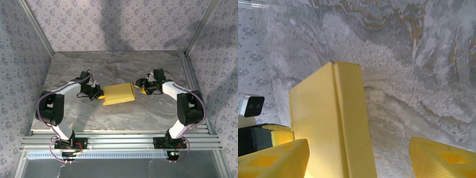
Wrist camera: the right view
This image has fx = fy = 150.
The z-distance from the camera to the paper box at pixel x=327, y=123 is 145 mm.
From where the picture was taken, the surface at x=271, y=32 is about 485 mm away.
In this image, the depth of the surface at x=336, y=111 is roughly 127 mm.
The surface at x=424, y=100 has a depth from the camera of 133 mm.
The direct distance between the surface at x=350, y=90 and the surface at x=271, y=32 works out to 490 mm.
